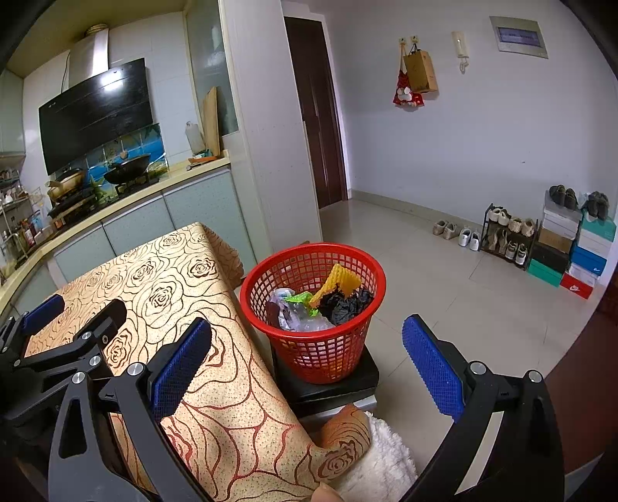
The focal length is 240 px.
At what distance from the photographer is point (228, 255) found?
0.731 meters

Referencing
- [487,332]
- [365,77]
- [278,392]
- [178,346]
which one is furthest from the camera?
[365,77]

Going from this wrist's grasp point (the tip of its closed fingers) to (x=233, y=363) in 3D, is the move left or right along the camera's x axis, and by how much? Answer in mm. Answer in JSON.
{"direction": "left", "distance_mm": 78}

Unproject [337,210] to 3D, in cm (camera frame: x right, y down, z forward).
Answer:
(29.5, -42.8, 231.3)

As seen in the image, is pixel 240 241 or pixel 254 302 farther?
pixel 240 241

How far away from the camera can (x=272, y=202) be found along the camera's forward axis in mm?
1089

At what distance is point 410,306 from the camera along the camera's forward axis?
1109 mm

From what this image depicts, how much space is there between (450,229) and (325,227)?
1042 millimetres

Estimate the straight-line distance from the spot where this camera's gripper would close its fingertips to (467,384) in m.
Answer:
0.090

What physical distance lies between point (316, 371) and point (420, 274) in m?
1.173

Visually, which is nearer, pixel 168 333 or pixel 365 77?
pixel 168 333

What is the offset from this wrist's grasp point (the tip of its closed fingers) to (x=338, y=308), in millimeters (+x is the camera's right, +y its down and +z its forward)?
(41, 36, 179)

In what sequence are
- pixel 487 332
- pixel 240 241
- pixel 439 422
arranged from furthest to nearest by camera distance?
pixel 240 241, pixel 487 332, pixel 439 422

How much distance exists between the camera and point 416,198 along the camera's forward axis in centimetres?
191.4

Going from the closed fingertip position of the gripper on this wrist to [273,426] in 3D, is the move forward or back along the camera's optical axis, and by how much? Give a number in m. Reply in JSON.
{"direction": "forward", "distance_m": 0.030}

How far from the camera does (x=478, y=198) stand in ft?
4.648

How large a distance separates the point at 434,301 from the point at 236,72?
1438 mm

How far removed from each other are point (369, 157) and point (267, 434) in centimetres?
234.6

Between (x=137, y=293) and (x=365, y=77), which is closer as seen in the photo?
(x=137, y=293)

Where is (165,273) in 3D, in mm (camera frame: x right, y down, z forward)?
(-277, 38, 405)

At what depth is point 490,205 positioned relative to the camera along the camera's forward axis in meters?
1.346

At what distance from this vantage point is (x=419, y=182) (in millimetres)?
1821

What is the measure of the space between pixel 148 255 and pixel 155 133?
4.231 ft

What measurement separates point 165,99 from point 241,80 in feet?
2.871

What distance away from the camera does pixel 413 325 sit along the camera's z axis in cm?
9.6

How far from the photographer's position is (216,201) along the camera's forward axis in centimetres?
118.0

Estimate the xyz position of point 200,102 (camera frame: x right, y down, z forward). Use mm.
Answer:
(-728, -1030, 1261)
